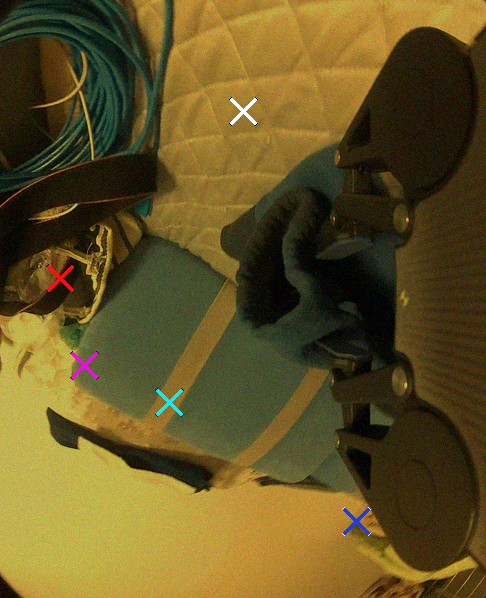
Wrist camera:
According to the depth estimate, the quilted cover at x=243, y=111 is 0.16 meters from the camera.
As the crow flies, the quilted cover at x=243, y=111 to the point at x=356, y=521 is 1.43 meters.
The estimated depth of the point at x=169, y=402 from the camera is 0.45 meters.
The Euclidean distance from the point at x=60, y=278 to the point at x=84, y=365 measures 0.17 meters.
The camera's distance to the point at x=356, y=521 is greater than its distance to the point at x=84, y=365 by 0.48 meters.
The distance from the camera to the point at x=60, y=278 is 0.33 meters.
